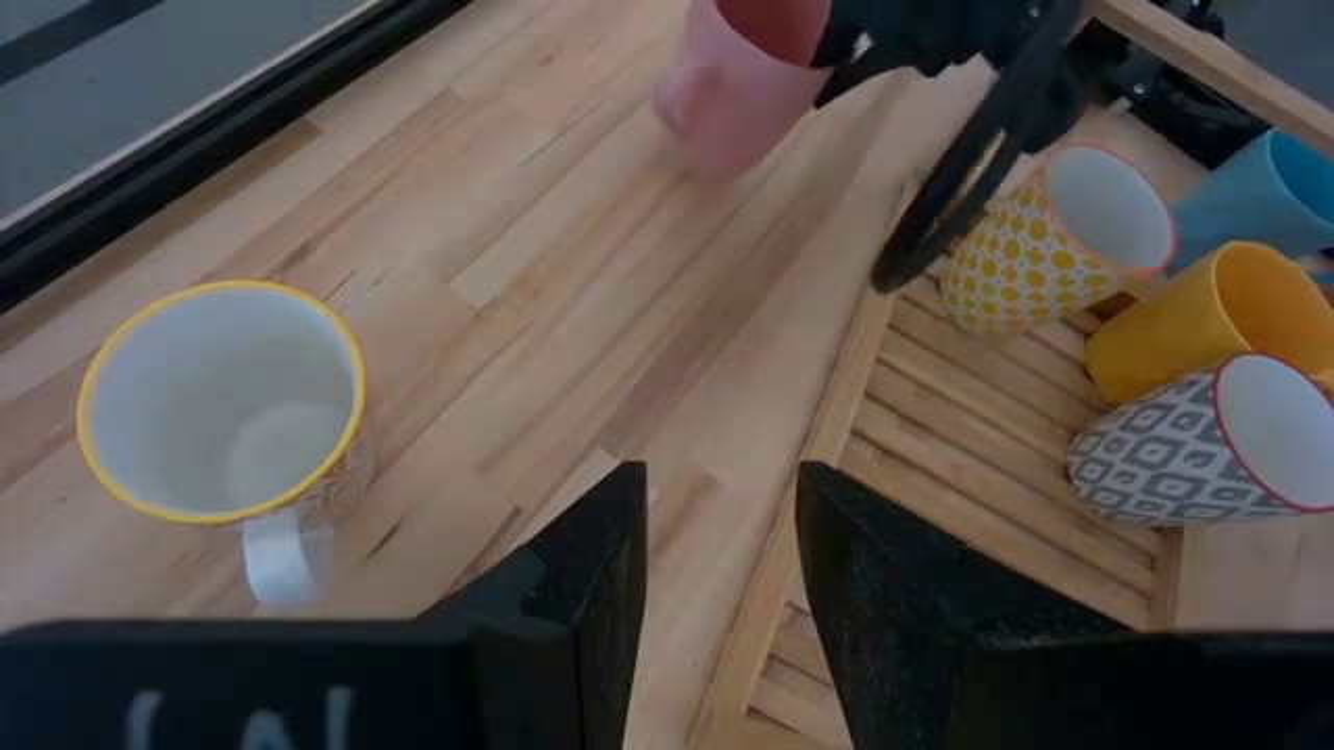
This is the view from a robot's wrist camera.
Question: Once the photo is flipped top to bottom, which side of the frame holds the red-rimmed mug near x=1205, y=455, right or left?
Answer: right

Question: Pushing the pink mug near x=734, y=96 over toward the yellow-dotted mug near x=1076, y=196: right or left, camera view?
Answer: right

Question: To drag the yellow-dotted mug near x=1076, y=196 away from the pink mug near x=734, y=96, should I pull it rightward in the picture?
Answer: yes

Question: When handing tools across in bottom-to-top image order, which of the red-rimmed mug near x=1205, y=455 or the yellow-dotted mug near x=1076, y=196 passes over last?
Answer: the yellow-dotted mug

